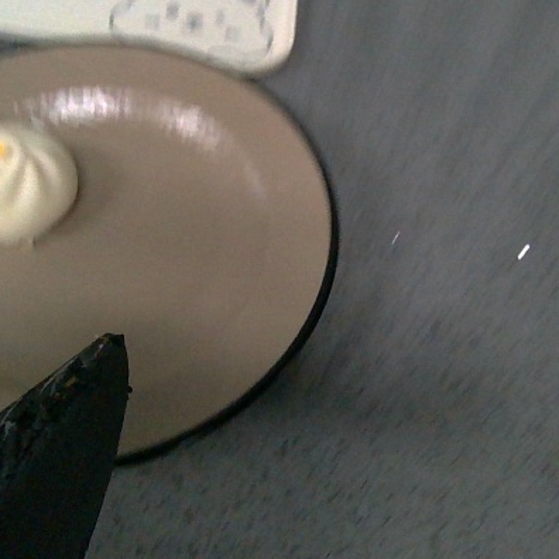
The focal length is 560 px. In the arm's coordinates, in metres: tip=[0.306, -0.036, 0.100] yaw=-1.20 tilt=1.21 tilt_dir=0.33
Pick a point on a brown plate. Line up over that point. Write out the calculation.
Brown plate: pixel (194, 249)
Where the gripper would land: (263, 532)
Offset right in the picture ≈ -0.043 m
Offset up in the picture ≈ 0.119 m
Picture right, in the arm's axes = (cos(yaw), sin(yaw)) = (cos(-1.20), sin(-1.20)) = (0.362, -0.932)
Picture up, in the arm's axes = (-sin(yaw), cos(yaw)) = (0.932, 0.362)
Move = offset right * picture right + offset up * picture up = -0.043 * (0.362, -0.932) + 0.119 * (0.932, 0.362) = (0.095, 0.083) m
New position = tip + move = (0.306, -0.036) + (0.095, 0.083) = (0.401, 0.047) m
Length of the move = sqrt(0.095^2 + 0.083^2) = 0.126 m
Lined up before the move (within 0.02 m)? 0.126 >= 0.02, so no
